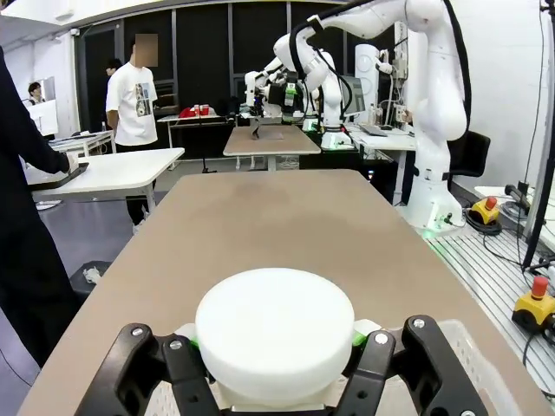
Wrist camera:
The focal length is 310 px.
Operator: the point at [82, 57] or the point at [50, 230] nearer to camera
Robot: The point at [82, 57] and the point at [50, 230] differ in depth, and the closer of them is the point at [50, 230].
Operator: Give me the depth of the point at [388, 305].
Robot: The distance from the camera to the point at [388, 305] is 0.406 m.
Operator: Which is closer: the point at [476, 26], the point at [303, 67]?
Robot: In this photo, of the point at [476, 26] and the point at [303, 67], the one closer to the camera is the point at [303, 67].
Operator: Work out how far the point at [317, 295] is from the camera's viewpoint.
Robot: The scene depth at the point at [317, 295] is 0.109 m.
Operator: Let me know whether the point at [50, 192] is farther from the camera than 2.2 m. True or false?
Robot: false
